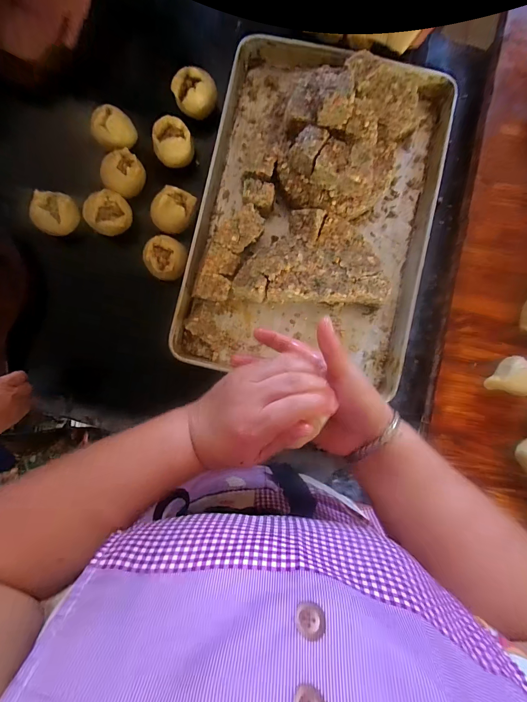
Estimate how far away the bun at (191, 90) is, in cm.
60.1
